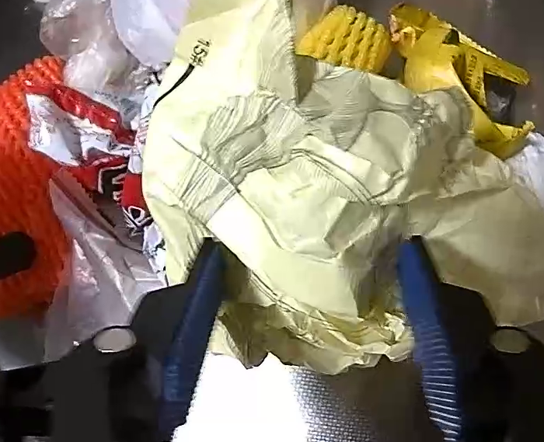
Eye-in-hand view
| estimated depth of point column 143, row 7 (cm) | 19.8 |
| point column 374, row 43 depth (from camera) (cm) | 18.5 |
| farther from viewpoint point column 531, row 391 vs point column 291, row 205 | point column 291, row 205 |
| range point column 416, row 336 to point column 374, row 43 (cm) | 13.5 |
